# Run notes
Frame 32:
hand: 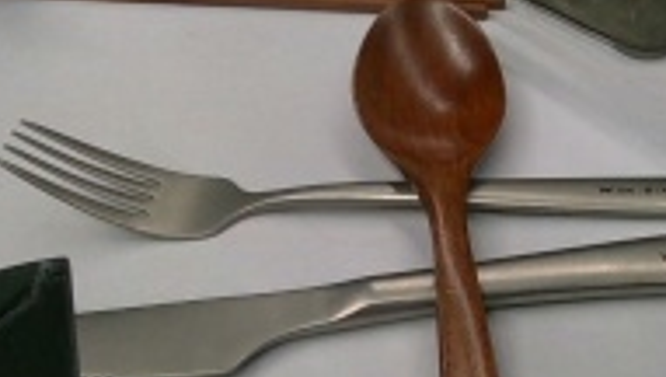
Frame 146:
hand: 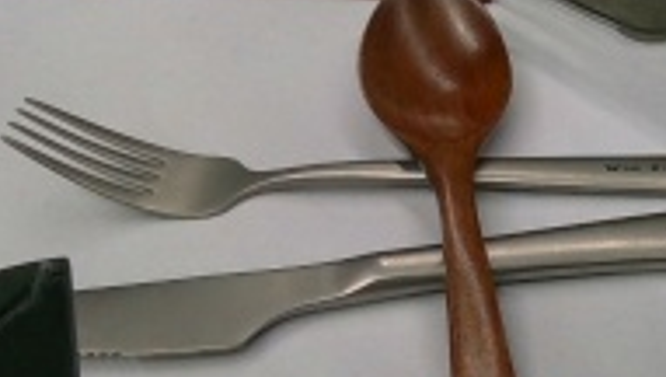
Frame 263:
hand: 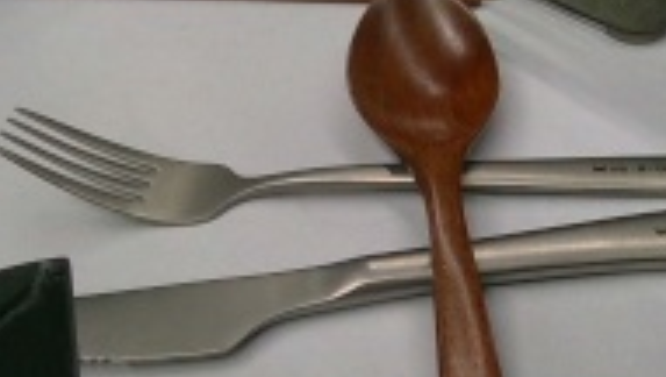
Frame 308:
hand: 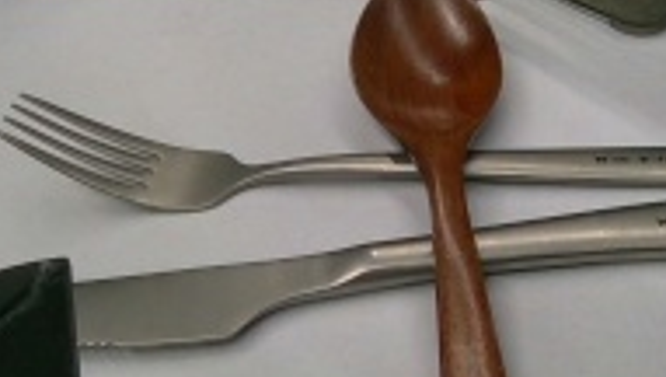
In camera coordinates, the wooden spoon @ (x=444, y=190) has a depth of 18 centimeters.
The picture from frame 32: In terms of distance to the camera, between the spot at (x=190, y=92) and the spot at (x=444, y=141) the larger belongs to the spot at (x=190, y=92).
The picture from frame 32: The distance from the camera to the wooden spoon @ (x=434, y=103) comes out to 20 centimeters.
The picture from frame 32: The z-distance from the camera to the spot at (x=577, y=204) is 18 centimeters.
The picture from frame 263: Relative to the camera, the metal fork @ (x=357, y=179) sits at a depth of 20 centimeters.
